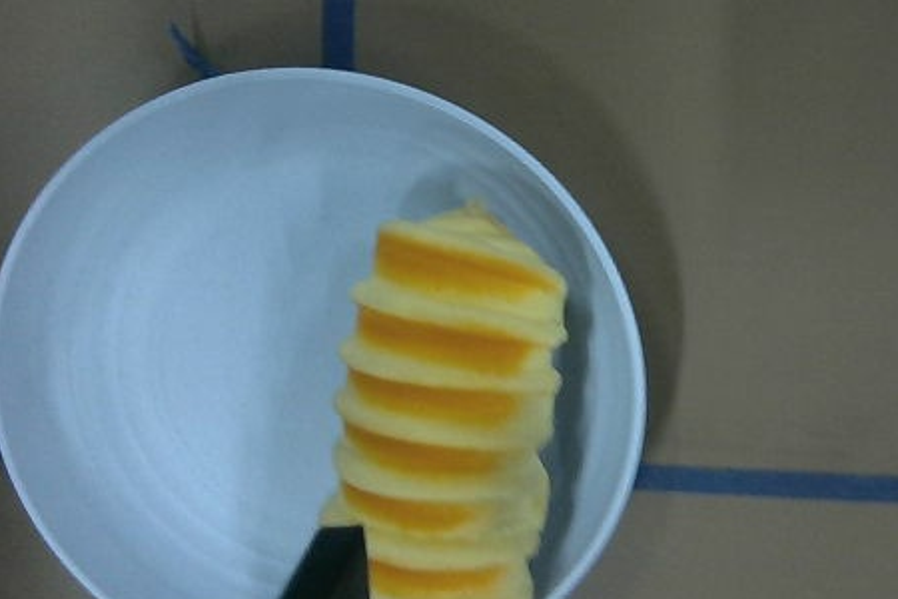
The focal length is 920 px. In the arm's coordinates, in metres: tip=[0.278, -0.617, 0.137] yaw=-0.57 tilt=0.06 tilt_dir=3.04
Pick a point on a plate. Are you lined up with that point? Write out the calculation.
Plate: at (174, 308)
Spot straight below the gripper: (636, 362)
Gap right in the picture ≈ -0.149 m
Gap up in the picture ≈ 0.012 m
Picture right, in the arm's axes = (cos(yaw), sin(yaw)) = (cos(-0.57), sin(-0.57)) = (0.842, -0.540)
Picture up, in the arm's axes = (-sin(yaw), cos(yaw)) = (0.540, 0.842)
Move = gap right × picture right + gap up × picture up = -0.149 × (0.842, -0.540) + 0.012 × (0.540, 0.842) = (-0.119, 0.091) m
Goal = tip + move = (0.278, -0.617) + (-0.119, 0.091) = (0.159, -0.526) m
Length of the move = √((-0.119)² + 0.091²) = 0.150 m
Lined up (within 0.02 m)? 0.150 ≥ 0.02, so no
